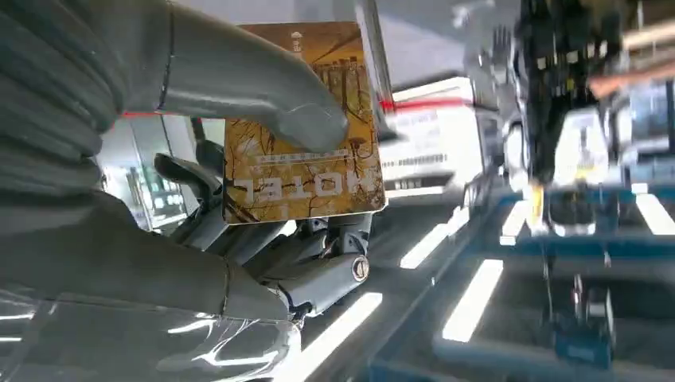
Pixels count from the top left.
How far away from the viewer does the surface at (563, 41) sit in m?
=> The camera is 1.72 m from the surface at (563, 41).
